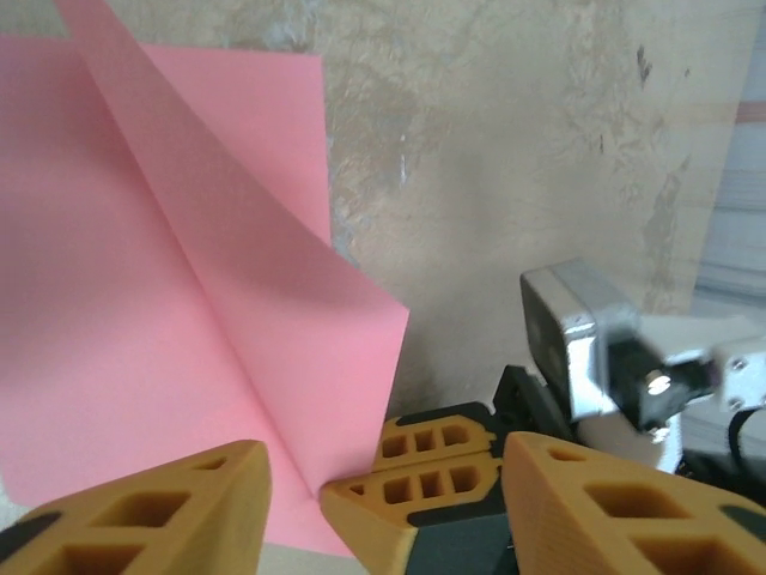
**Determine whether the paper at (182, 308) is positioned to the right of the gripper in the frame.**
No.

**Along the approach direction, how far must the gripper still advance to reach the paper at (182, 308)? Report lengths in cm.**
4.2

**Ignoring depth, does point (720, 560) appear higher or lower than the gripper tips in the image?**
Lower.

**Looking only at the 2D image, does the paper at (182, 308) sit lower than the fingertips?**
No.

